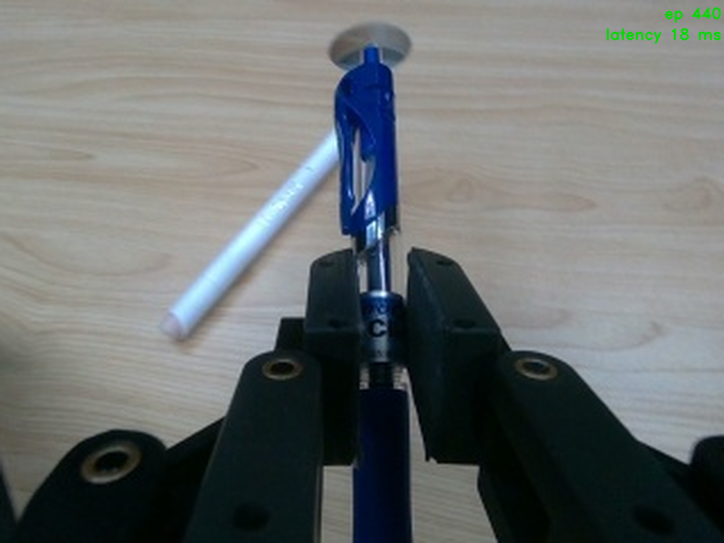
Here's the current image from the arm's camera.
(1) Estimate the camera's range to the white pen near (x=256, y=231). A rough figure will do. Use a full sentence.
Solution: The white pen near (x=256, y=231) appears at a camera distance of 22 cm.
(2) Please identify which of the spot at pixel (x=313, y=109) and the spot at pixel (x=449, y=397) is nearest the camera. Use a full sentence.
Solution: Comparing the spot at pixel (x=313, y=109) and the spot at pixel (x=449, y=397), the smaller distance from the camera belongs to the spot at pixel (x=449, y=397).
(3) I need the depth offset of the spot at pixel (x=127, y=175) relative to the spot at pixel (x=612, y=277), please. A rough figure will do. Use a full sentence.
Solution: The offset in depth of the spot at pixel (x=127, y=175) relative to the spot at pixel (x=612, y=277) is 5 cm.
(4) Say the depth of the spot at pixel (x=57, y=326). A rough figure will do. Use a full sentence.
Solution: In this image, the depth of the spot at pixel (x=57, y=326) is roughly 21 cm.
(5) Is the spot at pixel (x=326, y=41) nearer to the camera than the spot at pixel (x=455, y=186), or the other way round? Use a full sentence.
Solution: Looking at the spot at pixel (x=455, y=186) and the spot at pixel (x=326, y=41), what sits nearer the lens is the spot at pixel (x=455, y=186).
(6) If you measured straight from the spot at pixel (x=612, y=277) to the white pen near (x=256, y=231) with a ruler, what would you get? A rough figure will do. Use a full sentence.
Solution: Measured in 3D, the distance from the spot at pixel (x=612, y=277) to the white pen near (x=256, y=231) is 15 cm.
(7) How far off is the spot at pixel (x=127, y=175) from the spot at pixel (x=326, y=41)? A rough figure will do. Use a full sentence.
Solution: The straight-line distance between the spot at pixel (x=326, y=41) and the spot at pixel (x=127, y=175) is 15 cm.
